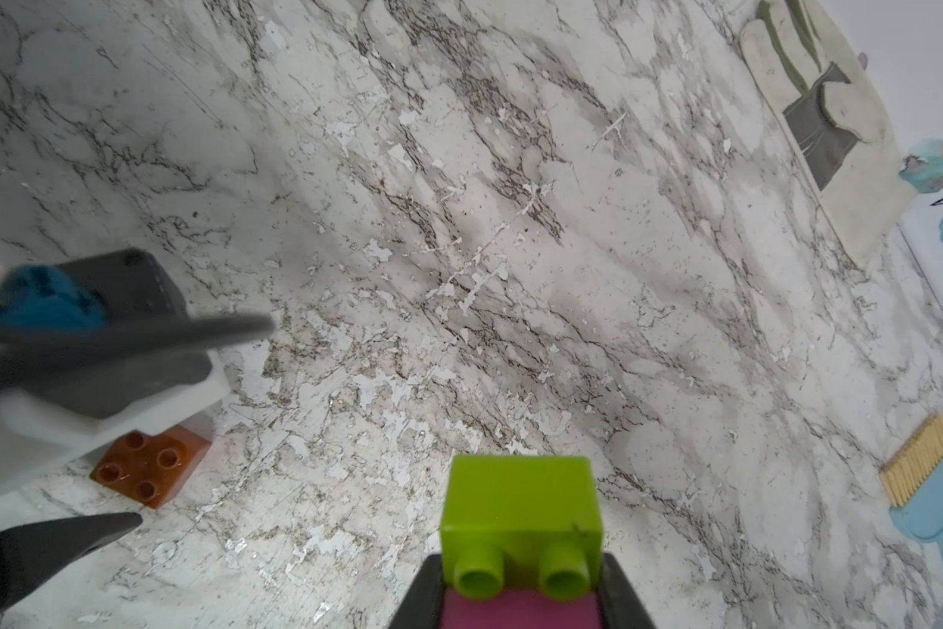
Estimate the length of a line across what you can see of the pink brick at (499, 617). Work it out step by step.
Actual size ~ 2.9 cm
Edges: (440, 616), (602, 619)
Size in the image = sqrt((602 - 440)**2 + (619 - 616)**2) = 162 px
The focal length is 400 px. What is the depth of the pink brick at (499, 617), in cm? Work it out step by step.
Distance from the camera = focal length * actual size / size in the image = 400 * 2.9 / 162 = 7.2 cm
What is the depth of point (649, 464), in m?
0.31
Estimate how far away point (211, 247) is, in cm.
22.0
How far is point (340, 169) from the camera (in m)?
0.24
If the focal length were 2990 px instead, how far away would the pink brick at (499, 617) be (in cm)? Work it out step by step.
Distance from the camera = focal length * actual size / size in the image = 2990 * 2.9 / 162 = 53.5 cm
